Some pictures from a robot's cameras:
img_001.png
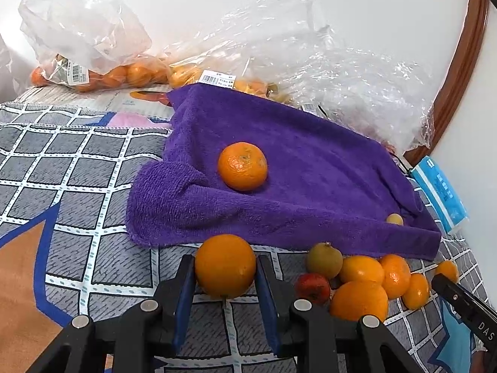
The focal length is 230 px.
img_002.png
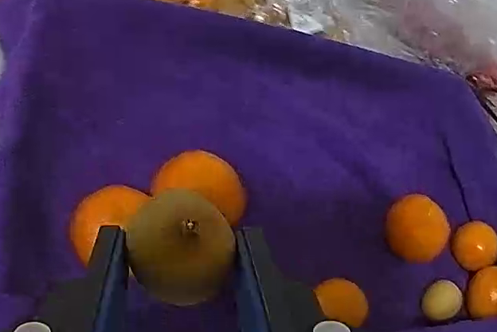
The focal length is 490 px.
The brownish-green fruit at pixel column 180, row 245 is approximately 2.6 cm in width.
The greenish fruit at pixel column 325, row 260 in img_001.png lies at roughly 14.6 cm from the camera.
